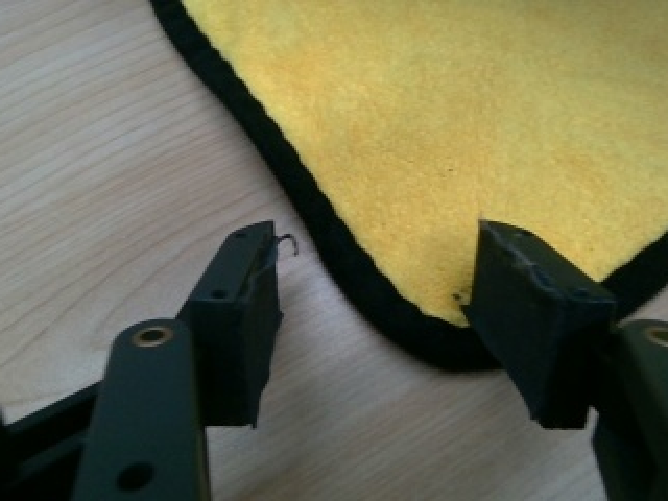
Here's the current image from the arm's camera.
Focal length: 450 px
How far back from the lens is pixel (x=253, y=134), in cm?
Approximately 13.4 cm.

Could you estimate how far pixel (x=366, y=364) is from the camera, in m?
Close to 0.107 m.

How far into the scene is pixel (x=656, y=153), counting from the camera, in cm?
Depth: 12.7 cm.

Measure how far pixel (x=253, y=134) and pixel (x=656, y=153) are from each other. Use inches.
It's about 4.5 in.

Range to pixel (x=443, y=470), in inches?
It's 3.8 in away.

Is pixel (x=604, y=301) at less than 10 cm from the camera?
Yep

